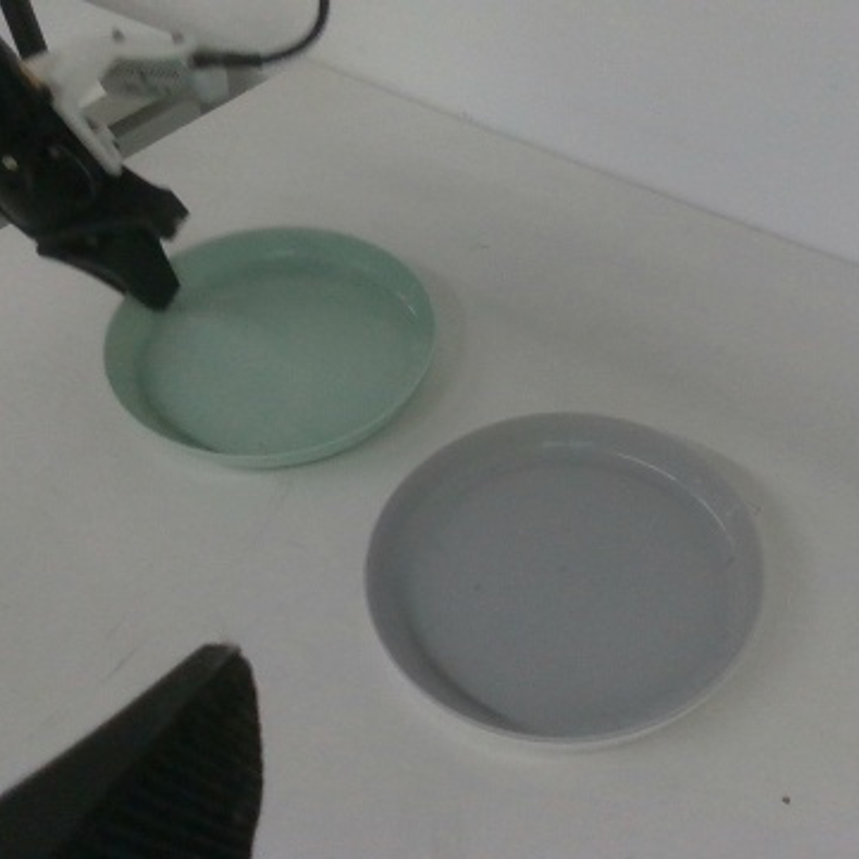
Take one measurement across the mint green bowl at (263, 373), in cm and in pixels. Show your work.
Actual span ≈ 19.2 cm
Edge pixels: (106, 348), (433, 348)
Span in the image = 433 - 106 = 327 px
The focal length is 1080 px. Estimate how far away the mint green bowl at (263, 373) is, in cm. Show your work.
Distance from the camera = focal length · actual span / span in the image = 1080 · 19.2 / 327 = 63.4 cm
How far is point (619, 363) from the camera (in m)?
0.615
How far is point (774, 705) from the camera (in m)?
0.473
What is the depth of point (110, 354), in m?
0.627
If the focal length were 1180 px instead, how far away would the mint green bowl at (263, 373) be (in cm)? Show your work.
Distance from the camera = focal length · actual span / span in the image = 1180 · 19.2 / 327 = 69.3 cm
